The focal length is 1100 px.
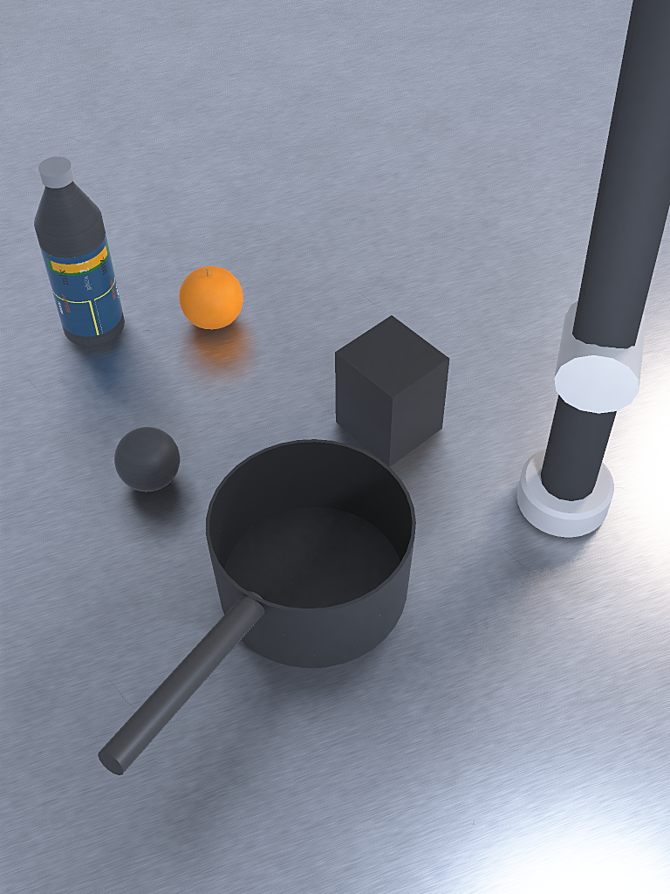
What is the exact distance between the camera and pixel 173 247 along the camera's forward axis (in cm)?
124.2

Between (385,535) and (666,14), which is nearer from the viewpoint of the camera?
(666,14)

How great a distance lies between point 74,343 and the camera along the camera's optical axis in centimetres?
114.7

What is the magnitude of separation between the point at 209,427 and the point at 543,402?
33.1 cm

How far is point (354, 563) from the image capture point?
969 mm

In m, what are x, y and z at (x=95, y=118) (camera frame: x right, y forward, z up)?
(-0.305, 1.399, 0.419)

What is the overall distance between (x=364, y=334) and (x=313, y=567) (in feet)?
0.720

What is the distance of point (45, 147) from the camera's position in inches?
53.58

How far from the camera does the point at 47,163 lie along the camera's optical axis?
101.0 cm

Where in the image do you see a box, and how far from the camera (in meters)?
(390, 389), 0.969 meters

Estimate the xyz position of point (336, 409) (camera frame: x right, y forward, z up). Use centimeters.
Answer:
(0.1, 106.0, 3.7)

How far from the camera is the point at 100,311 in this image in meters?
1.113

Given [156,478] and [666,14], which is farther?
[156,478]

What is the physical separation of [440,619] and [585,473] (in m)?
0.176

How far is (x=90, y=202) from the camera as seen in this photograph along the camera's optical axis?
3.426 feet

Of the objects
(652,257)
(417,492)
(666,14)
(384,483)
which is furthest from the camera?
(417,492)

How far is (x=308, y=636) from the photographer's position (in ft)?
2.836

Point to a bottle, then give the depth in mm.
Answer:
(77, 257), 1052 mm

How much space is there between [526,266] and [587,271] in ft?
1.430
